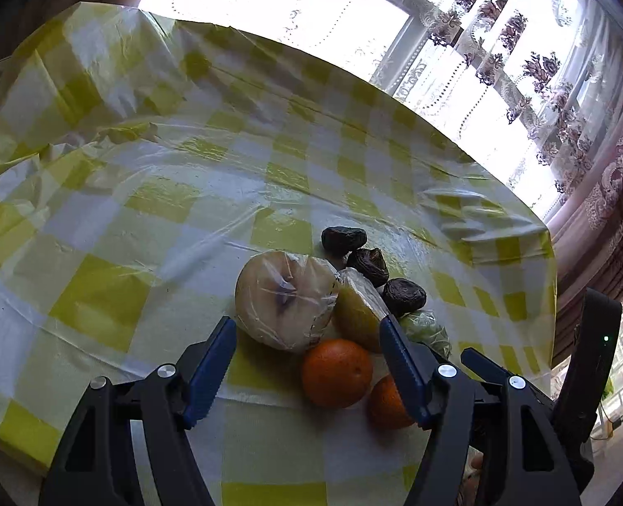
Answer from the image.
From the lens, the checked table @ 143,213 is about 6.7 inches away.
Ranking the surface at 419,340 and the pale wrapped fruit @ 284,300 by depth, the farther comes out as the surface at 419,340.
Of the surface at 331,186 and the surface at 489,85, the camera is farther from the surface at 489,85.
